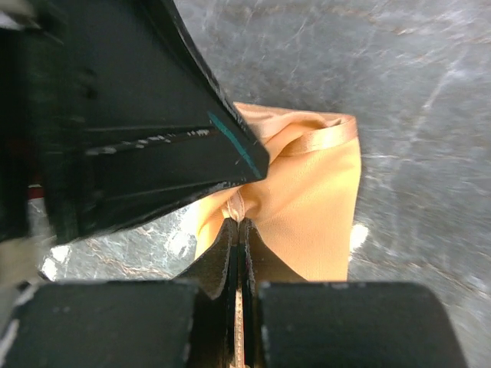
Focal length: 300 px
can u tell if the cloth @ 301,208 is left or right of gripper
right
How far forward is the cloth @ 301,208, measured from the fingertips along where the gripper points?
0.007 m
